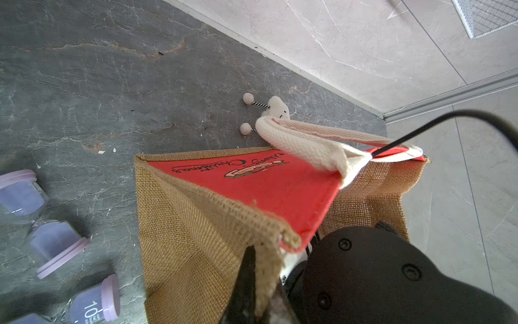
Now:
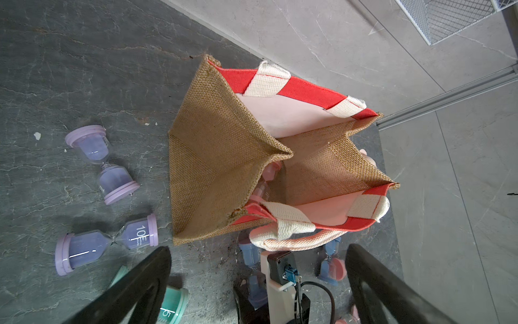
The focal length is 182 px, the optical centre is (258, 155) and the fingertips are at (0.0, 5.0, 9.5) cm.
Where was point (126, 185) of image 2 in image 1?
[70, 249]
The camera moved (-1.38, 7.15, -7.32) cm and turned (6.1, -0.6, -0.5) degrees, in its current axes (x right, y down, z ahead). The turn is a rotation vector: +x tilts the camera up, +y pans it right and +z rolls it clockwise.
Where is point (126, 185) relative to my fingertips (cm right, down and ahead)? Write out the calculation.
In image 1: (70, 249)
Lens distortion: small
Corrected for the turn = (70, 249) rotated by (-6.1, 0.6, 0.5) degrees = (61, 272)
Disparity in y = 272 - 185 = 87 px
Pixels from centre = 272 - 155 = 117 px
Depth = (focal length · move down - pixels from centre · move ahead) / disparity = (182 · 7.15 - 117 · (-7.32)) / 87 = (1301.3 - (-856.44)) / 87 = 2157.74 / 87 = 24.8 cm
Right of the camera ≈ -18.0 cm
Down from the camera ≈ 3.9 cm
From the fingertips = (right, down, depth) - fingertips = (-18.0, 3.9, 24.8) - (0.0, 5.0, 9.5) = (-18.0, -1.1, 15.3) cm
Would closing now pinch that exact spot? no
